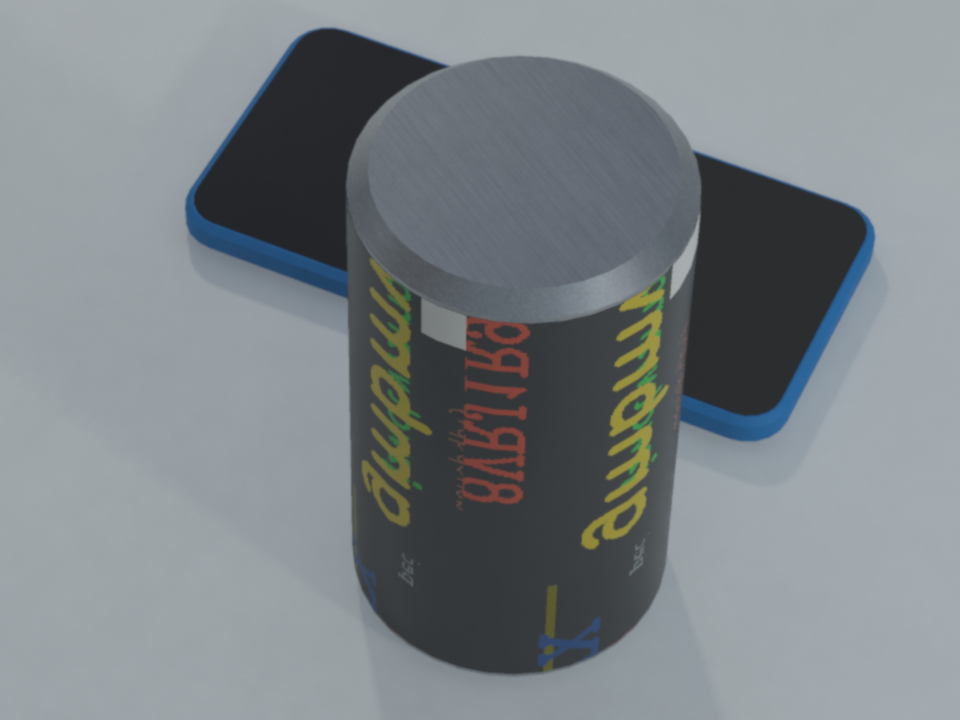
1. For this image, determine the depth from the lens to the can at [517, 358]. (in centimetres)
Estimated at 65.4 cm.
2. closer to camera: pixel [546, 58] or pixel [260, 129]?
Should be pixel [546, 58].
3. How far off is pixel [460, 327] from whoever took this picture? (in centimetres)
65.0 cm from the camera.
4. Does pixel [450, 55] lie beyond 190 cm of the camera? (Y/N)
N
